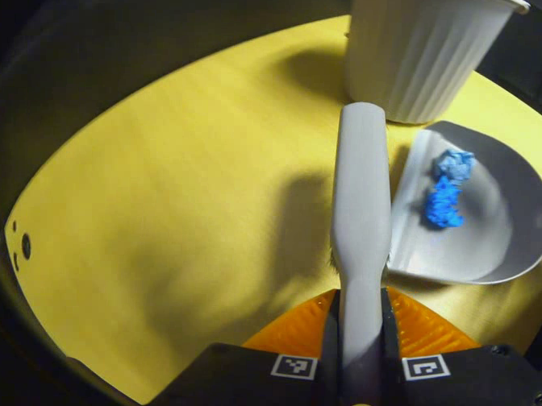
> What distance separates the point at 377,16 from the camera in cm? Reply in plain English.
I'd say 19.5 cm.
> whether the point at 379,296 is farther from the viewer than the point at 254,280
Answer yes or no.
no
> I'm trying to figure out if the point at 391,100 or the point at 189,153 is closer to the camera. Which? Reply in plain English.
The point at 391,100, it seems.
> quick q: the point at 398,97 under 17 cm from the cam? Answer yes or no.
no
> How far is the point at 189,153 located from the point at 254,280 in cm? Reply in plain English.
About 23.0 cm apart.
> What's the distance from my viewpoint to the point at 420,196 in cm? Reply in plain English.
Around 26.7 cm.
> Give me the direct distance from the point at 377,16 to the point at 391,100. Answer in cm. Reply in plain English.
Estimated: 14.2 cm.
